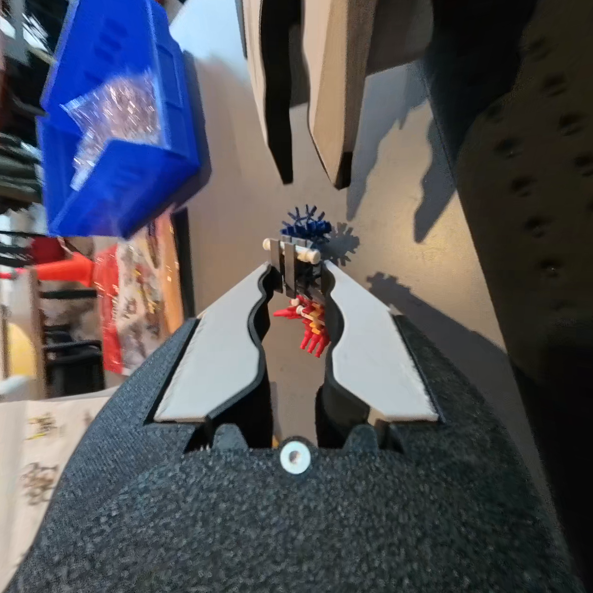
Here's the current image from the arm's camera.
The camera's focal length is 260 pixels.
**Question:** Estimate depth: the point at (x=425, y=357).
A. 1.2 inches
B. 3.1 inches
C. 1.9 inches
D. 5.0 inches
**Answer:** B

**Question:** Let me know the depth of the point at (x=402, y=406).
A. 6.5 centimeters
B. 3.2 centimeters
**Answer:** A

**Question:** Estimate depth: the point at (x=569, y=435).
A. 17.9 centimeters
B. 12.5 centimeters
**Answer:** B

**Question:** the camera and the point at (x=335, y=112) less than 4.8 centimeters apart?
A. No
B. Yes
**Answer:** A

